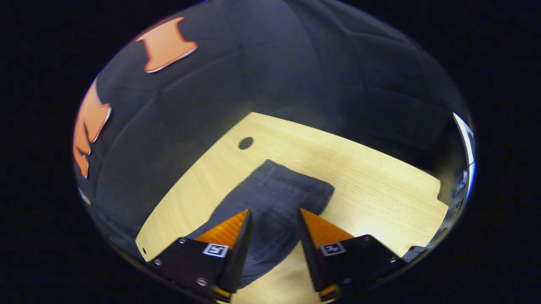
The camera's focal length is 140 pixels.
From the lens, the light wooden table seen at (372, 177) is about 22.5 cm away.
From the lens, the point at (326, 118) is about 70.2 cm away.
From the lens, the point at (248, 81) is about 42.3 cm away.
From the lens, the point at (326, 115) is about 69.2 cm away.
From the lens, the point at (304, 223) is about 11.0 cm away.
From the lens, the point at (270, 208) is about 24.1 cm away.
